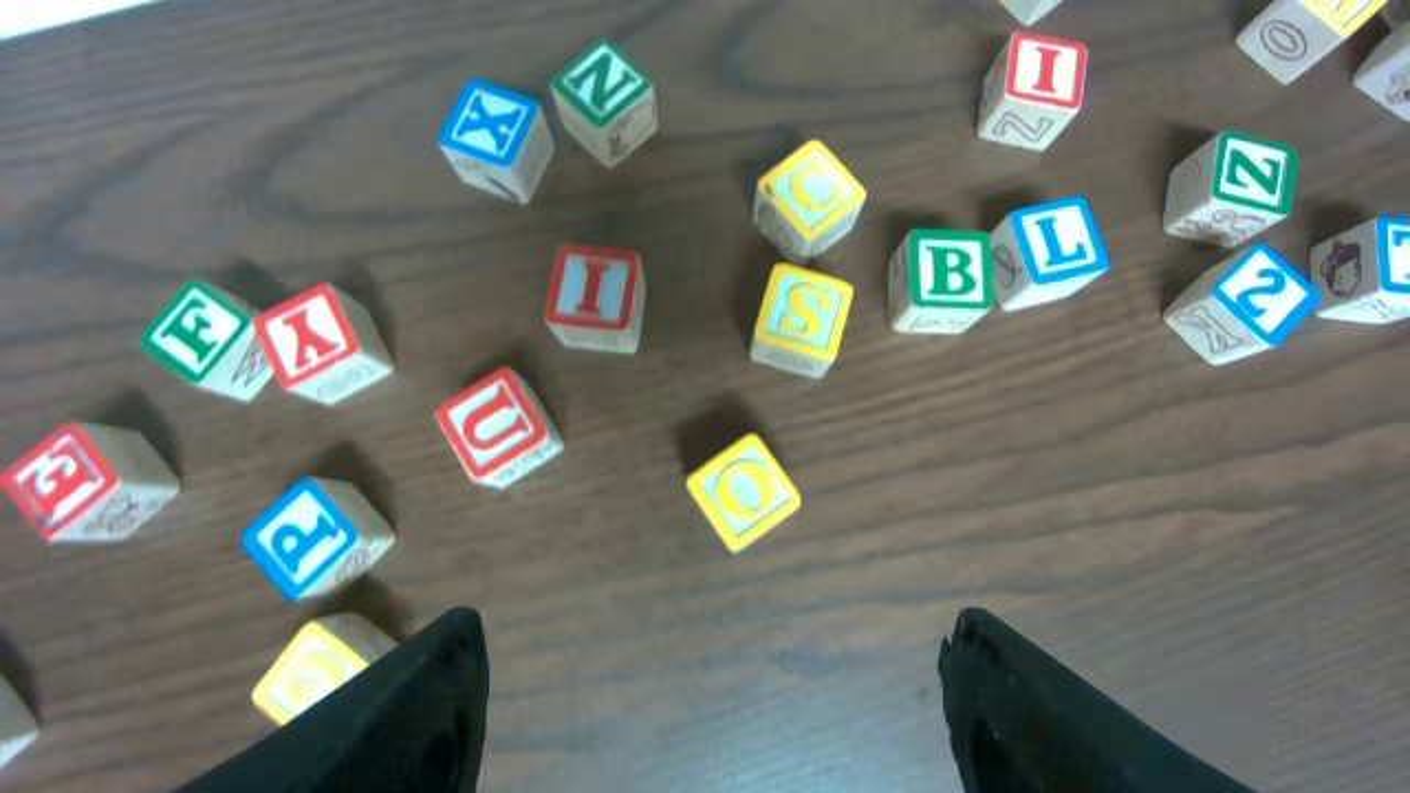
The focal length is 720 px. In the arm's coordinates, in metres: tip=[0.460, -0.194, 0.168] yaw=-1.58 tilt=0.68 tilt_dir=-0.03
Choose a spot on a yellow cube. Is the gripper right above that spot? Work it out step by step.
Yellow cube: pixel (741, 487)
Where the gripper would land: (693, 595)
Error right in the picture ≈ 0.015 m
Error up in the picture ≈ 0.036 m
Picture right, in the arm's axes = (cos(yaw), sin(yaw)) = (cos(-1.58), sin(-1.58)) = (-0.009, -1.000)
Picture up, in the arm's axes = (-sin(yaw), cos(yaw)) = (1.000, -0.009)
Move = error right * picture right + error up * picture up = 0.015 * (-0.009, -1.000) + 0.036 * (1.000, -0.009) = (0.036, -0.015) m
New position = tip + move = (0.460, -0.194) + (0.036, -0.015) = (0.496, -0.209) m
Distance to move = sqrt(0.036^2 + (-0.015)^2) = 0.039 m
Lined up (within 0.02 m)? 0.039 >= 0.02, so no
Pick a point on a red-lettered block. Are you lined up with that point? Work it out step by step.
Red-lettered block: pixel (320, 338)
Where the gripper would land: (693, 595)
Error right in the picture ≈ -0.133 m
Error up in the picture ≈ 0.086 m
Picture right, in the arm's axes = (cos(yaw), sin(yaw)) = (cos(-1.58), sin(-1.58)) = (-0.009, -1.000)
Picture up, in the arm's axes = (-sin(yaw), cos(yaw)) = (1.000, -0.009)
Move = error right * picture right + error up * picture up = -0.133 * (-0.009, -1.000) + 0.086 * (1.000, -0.009) = (0.087, 0.132) m
New position = tip + move = (0.460, -0.194) + (0.087, 0.132) = (0.547, -0.062) m
Distance to move = sqrt(0.087^2 + 0.132^2) = 0.158 m
Lined up (within 0.02 m)? 0.158 >= 0.02, so no
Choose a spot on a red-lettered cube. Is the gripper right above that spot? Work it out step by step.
Red-lettered cube: pixel (91, 483)
Where the gripper would land: (693, 595)
Error right in the picture ≈ -0.204 m
Error up in the picture ≈ 0.034 m
Picture right, in the arm's axes = (cos(yaw), sin(yaw)) = (cos(-1.58), sin(-1.58)) = (-0.009, -1.000)
Picture up, in the arm's axes = (-sin(yaw), cos(yaw)) = (1.000, -0.009)
Move = error right * picture right + error up * picture up = -0.204 * (-0.009, -1.000) + 0.034 * (1.000, -0.009) = (0.036, 0.204) m
New position = tip + move = (0.460, -0.194) + (0.036, 0.204) = (0.496, 0.010) m
Distance to move = sqrt(0.036^2 + 0.204^2) = 0.207 m
Lined up (within 0.02 m)? 0.207 >= 0.02, so no
